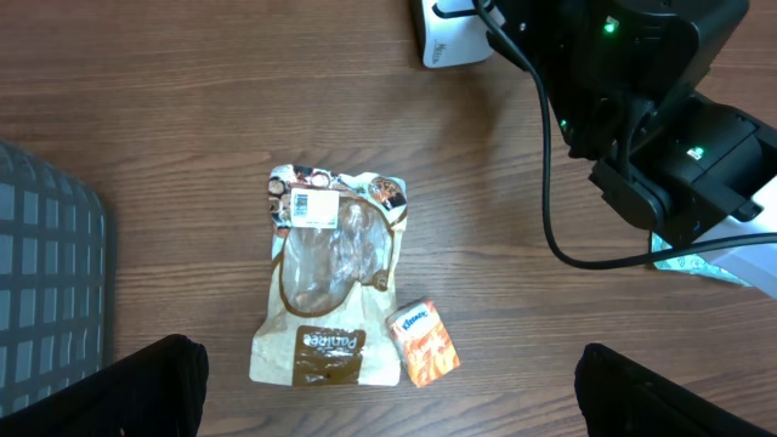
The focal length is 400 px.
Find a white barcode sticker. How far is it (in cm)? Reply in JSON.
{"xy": [313, 202], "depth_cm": 41.0}
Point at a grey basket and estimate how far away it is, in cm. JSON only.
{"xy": [57, 242], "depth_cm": 31.1}
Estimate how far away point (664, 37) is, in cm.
20.7
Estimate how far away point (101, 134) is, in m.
0.436
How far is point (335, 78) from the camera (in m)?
0.466
